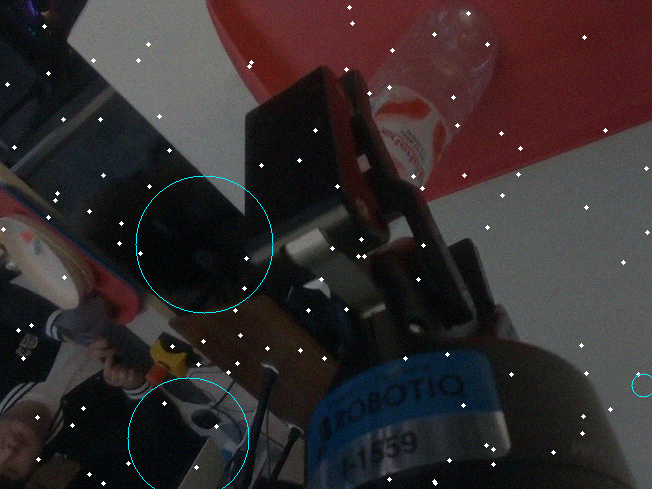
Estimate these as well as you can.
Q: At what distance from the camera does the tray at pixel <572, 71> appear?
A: 42 centimeters
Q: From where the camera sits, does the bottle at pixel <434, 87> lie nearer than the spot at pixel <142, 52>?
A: yes
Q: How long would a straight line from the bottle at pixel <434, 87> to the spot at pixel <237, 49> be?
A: 22 centimeters
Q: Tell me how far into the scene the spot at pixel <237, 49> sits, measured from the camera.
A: 52 centimeters
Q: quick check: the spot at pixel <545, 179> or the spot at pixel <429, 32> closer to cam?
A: the spot at pixel <429, 32>
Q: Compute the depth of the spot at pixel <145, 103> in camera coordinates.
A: 68 centimeters
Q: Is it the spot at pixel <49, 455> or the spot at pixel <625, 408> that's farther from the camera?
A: the spot at pixel <49, 455>
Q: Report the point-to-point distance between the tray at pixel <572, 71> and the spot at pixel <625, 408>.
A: 43 centimeters
